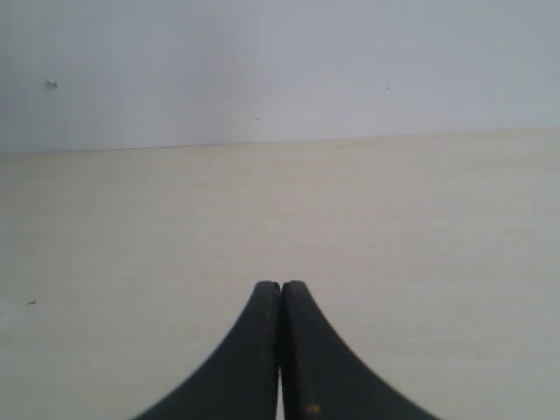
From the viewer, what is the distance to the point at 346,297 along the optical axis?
0.42m

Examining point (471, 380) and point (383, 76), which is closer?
point (471, 380)

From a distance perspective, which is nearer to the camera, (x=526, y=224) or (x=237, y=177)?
(x=526, y=224)

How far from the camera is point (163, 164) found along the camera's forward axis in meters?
0.73

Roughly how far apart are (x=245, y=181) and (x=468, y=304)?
36.0 centimetres

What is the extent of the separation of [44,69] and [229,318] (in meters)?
0.57

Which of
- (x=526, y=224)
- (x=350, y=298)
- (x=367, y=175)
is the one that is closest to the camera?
(x=350, y=298)

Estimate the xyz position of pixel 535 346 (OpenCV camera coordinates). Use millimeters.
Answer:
(208, 124, 351)

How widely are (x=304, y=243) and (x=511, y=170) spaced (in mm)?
324

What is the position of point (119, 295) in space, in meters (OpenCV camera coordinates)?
(-0.167, 0.108, 0.455)

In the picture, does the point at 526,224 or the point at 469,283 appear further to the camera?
the point at 526,224

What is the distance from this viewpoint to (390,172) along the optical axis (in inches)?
24.86

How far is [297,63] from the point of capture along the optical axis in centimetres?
69.4

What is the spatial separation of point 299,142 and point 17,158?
0.53m

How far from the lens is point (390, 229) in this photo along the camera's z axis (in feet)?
1.66

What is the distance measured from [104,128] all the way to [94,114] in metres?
0.03

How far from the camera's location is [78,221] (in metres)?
0.59

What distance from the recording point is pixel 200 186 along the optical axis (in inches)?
25.63

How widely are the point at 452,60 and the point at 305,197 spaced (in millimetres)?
322

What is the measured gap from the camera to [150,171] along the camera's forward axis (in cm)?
71.0

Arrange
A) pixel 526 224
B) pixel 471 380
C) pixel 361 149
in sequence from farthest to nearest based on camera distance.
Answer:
pixel 361 149 > pixel 526 224 > pixel 471 380

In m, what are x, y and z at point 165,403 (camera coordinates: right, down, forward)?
(-0.017, 0.031, 0.064)

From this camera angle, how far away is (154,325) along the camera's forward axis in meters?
0.41
